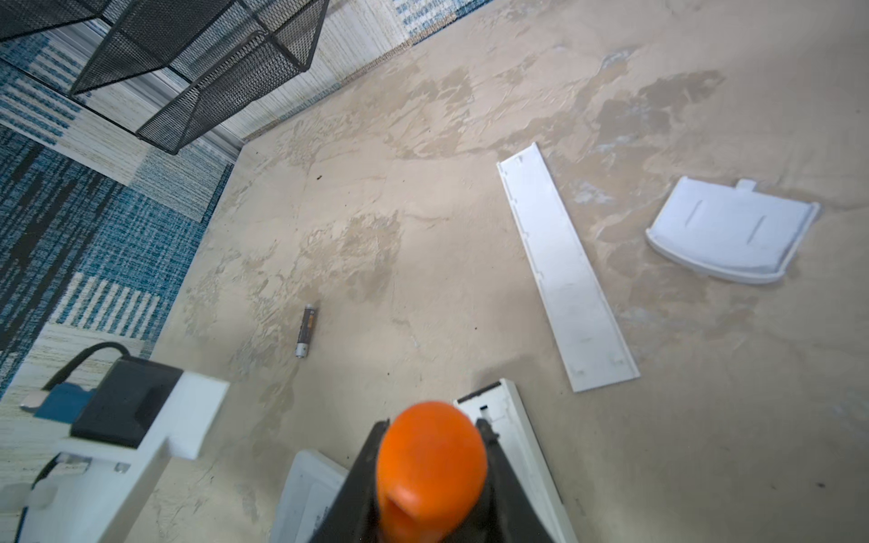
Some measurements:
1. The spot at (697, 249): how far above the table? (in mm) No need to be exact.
It's 0 mm up.
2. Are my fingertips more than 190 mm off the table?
No
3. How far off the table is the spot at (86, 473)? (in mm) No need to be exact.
Its height is 121 mm.
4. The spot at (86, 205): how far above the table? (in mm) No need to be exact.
Its height is 124 mm.
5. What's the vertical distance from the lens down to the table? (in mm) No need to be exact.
It's 173 mm up.
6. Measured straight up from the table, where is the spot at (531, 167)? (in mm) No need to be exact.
It's 0 mm up.
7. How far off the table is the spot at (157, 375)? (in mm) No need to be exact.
Its height is 114 mm.
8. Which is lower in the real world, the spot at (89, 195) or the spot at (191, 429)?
It's the spot at (191, 429).
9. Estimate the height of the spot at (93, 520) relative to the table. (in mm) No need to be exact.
It's 117 mm up.
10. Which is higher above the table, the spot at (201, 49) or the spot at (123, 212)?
It's the spot at (201, 49).
